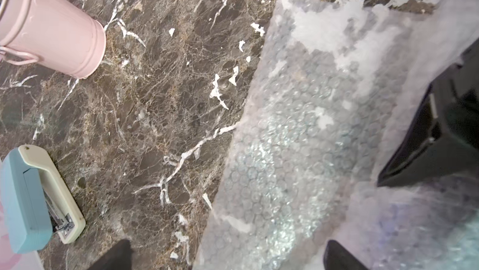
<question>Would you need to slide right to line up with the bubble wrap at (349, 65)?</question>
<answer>Yes</answer>
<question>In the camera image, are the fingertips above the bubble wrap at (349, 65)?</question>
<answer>No</answer>
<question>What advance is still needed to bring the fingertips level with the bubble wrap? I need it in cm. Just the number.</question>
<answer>14.2</answer>
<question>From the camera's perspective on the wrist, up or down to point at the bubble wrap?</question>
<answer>up</answer>
